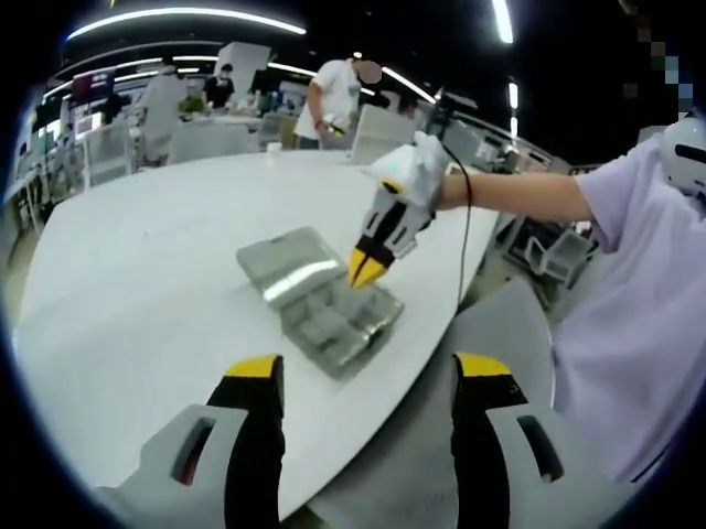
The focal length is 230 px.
Q: Camera distance of the spot at pixel (405, 431) in centimetres?
A: 24.0 centimetres
Q: Determine the distance from the spot at pixel (350, 429) to the spot at pixel (405, 431). Use centimetres.
A: 7.5 centimetres
Q: Camera-to-spot at pixel (184, 279) range in centimetres?
A: 33.1 centimetres
Q: how far the spot at pixel (419, 429) from the spot at pixel (256, 226)
Use centimetres.
A: 53.2 centimetres
Q: Let me know the depth of the spot at pixel (256, 226). Use centimetres.
A: 52.8 centimetres
Q: Compute the depth of the spot at pixel (350, 429) in camera coordinates. Use centimetres.
A: 22.7 centimetres
Q: I'd like the distance from the camera to the spot at pixel (325, 446). Use centimetres.
A: 20.1 centimetres
